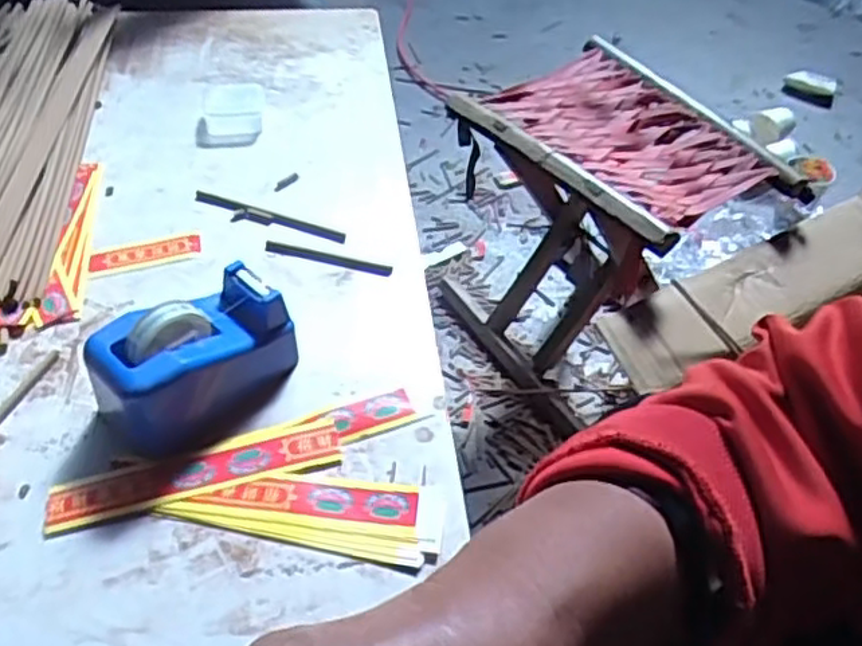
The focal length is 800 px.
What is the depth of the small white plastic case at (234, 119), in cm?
64.2
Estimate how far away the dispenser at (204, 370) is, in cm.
41.7
